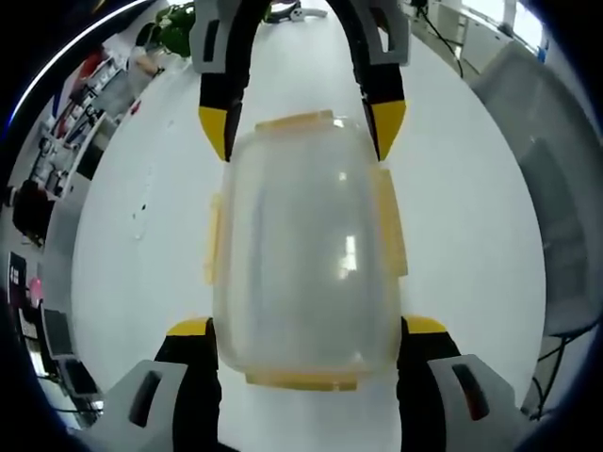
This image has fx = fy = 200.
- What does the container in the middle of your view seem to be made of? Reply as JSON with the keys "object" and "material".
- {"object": "container", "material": "plastic"}
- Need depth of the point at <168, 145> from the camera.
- Approximately 0.298 m.
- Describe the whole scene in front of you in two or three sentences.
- A translucent, whitish rectangular container with yellowish tabs on its sides is in the middle of the view, with black and grey gripper fingers with yellow tips around it. Below it is a smooth white surface. The background is a cluttered indoor room, with a grey bin-like object on the right and some green foliage near the top left.
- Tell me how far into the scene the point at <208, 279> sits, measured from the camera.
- Approximately 0.193 m.
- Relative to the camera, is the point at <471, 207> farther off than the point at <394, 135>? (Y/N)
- Y.
